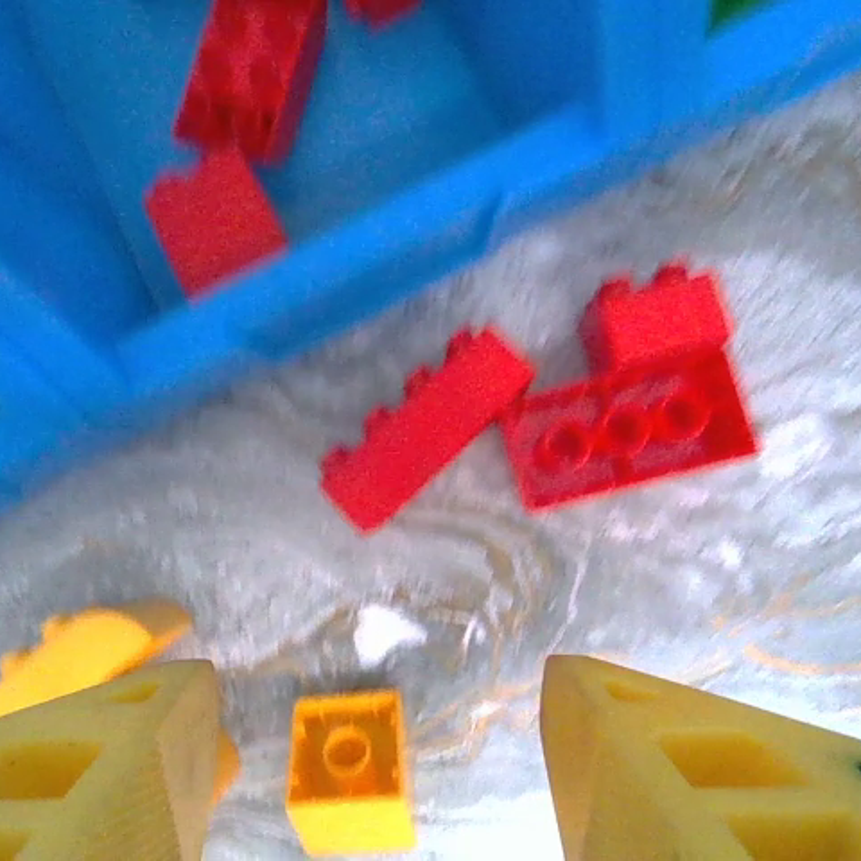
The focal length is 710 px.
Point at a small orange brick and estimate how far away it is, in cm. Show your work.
Location: (348, 768)
Edges: (288, 780), (404, 769)
Apparent size = √((404 − 288)² + (780 − 769)²) = 117 px
True size ≈ 3.2 cm
Distance = focal length × true size / apparent size = 710 × 3.2 / 117 = 19.4 cm
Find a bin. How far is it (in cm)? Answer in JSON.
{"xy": [321, 287], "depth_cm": 17.0}
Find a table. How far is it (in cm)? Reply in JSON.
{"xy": [788, 592], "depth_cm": 20.3}
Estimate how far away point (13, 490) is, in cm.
19.7
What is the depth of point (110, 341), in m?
0.170
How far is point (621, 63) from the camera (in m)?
0.152
